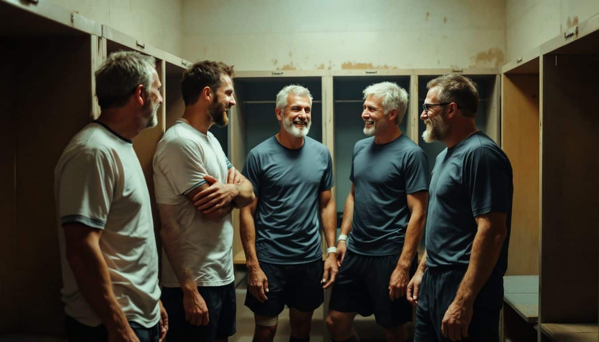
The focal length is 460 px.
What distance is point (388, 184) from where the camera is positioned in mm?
2434

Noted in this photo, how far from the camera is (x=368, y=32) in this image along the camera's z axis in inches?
142

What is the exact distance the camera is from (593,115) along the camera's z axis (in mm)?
2137

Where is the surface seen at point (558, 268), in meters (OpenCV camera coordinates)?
(1.23, 0.47, 2.18)

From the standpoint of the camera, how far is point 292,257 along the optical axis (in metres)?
2.40

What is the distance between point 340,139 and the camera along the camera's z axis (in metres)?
3.73

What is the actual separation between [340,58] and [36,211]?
2577mm

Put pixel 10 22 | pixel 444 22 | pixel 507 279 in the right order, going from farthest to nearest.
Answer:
pixel 444 22
pixel 507 279
pixel 10 22

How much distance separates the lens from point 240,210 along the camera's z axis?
244 centimetres

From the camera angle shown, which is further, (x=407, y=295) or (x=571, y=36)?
(x=407, y=295)

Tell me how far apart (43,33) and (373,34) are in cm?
259

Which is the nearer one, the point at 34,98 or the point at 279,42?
the point at 34,98

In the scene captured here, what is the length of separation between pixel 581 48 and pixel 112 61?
1.94 m

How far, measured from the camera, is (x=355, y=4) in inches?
142

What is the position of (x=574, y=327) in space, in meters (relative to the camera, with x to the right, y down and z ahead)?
(1.28, 0.73, 2.13)

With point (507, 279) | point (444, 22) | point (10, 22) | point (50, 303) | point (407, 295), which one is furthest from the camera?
point (444, 22)

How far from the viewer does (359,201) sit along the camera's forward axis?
252 centimetres

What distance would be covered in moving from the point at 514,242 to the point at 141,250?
2495mm

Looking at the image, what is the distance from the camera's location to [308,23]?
364 centimetres

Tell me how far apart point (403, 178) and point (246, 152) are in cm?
161

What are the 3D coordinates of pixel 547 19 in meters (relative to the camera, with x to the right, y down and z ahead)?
(1.56, -0.95, 2.88)

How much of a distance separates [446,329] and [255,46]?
2.65 metres

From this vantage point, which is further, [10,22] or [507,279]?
[507,279]
